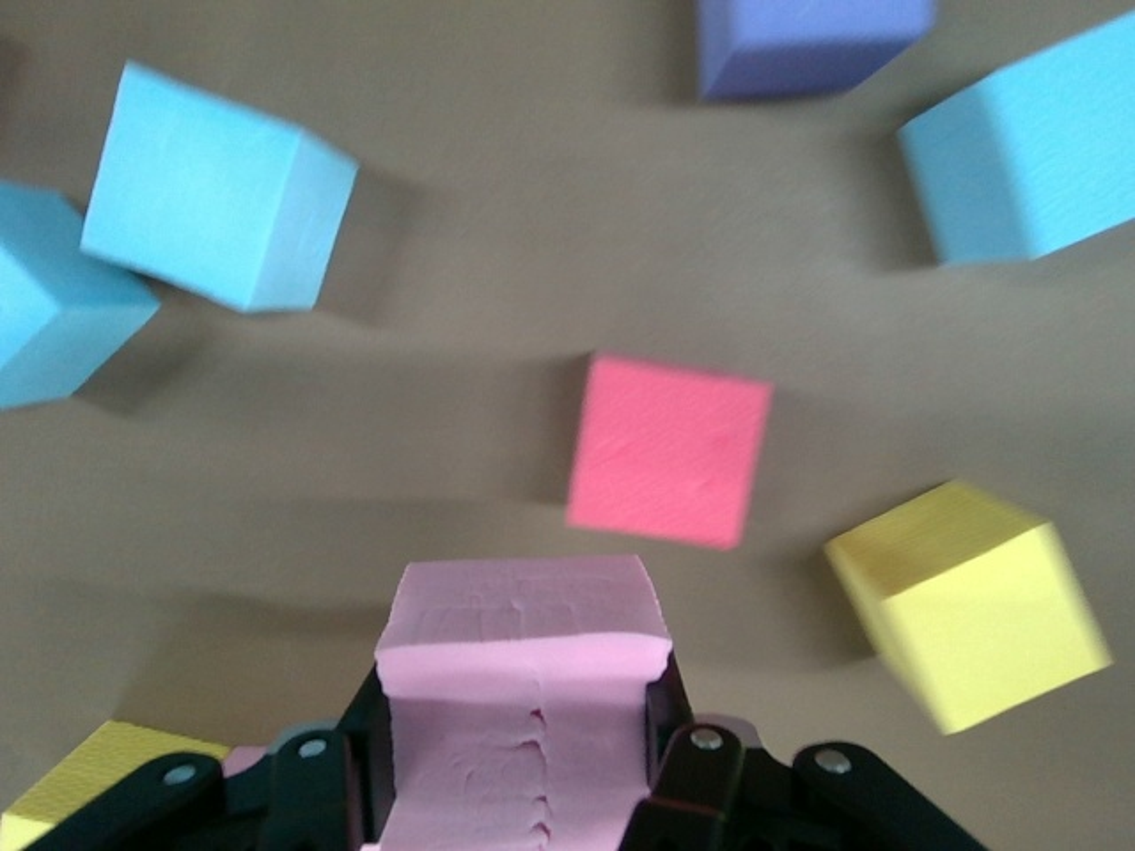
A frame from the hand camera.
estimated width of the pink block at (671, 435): 62 mm
